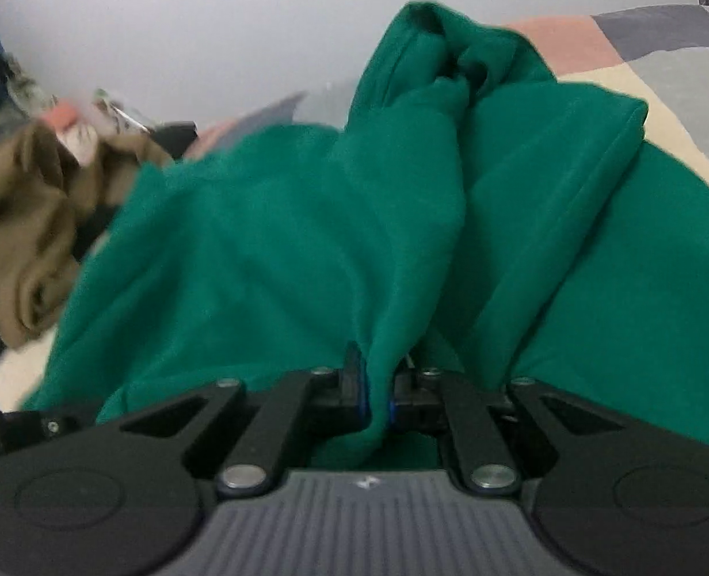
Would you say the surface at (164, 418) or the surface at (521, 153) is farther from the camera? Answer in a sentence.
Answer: The surface at (521, 153) is deeper.
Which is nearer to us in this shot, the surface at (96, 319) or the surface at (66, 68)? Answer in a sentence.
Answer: That's the surface at (96, 319).
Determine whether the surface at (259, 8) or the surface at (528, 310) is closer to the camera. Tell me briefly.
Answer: The surface at (528, 310), by the look of it.
